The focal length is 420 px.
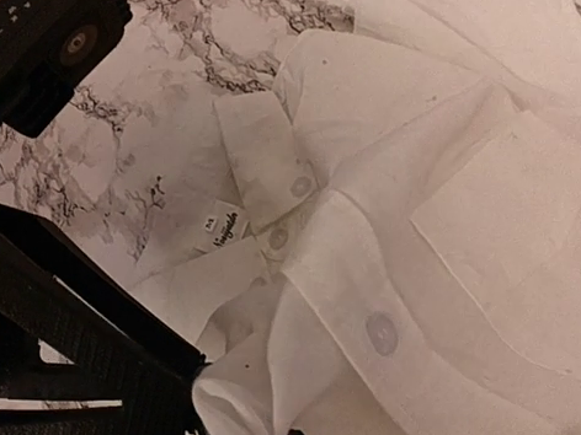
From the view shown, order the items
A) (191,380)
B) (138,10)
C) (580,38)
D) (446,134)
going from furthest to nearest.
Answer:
(138,10) > (580,38) > (446,134) > (191,380)

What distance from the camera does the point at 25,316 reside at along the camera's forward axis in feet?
0.229

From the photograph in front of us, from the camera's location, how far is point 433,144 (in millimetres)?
214

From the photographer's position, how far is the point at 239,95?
290mm

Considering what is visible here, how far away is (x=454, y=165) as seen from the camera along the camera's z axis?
8.60 inches

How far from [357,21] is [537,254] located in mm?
193

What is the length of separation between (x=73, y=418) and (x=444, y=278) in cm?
18.0

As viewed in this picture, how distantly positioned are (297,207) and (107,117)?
0.188 meters

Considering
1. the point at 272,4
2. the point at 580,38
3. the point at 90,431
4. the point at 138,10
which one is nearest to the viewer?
the point at 90,431

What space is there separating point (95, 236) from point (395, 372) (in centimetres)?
21.8

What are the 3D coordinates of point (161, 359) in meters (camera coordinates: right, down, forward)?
(-0.039, 0.044, 0.121)

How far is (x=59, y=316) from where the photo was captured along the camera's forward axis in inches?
2.87

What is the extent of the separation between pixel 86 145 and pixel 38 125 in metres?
0.215

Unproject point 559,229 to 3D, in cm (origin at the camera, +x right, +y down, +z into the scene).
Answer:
(14.9, 0.5, 20.3)

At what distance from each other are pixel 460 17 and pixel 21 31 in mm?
277

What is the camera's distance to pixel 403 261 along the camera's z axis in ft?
0.674

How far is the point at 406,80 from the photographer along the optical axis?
238mm

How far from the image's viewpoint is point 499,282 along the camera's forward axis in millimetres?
201

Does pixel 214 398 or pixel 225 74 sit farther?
pixel 225 74

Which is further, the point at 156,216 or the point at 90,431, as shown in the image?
the point at 156,216

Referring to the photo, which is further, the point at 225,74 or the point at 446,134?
the point at 225,74

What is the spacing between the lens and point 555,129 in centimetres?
22.3

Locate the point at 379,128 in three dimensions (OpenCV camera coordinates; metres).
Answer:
(0.050, -0.049, 0.229)
